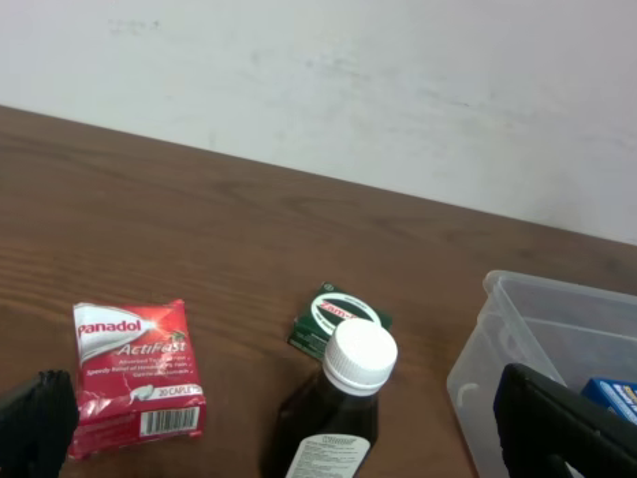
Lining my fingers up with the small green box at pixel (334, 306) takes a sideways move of 46 millimeters right.
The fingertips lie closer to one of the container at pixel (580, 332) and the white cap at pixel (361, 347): the white cap.
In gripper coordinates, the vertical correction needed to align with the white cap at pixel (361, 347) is 58 millimeters down.
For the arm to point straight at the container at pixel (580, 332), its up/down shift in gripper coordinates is 129 millimeters down.
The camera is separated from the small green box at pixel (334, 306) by 348 millimeters.
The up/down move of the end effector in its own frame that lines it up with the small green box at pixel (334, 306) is 133 millimeters down.
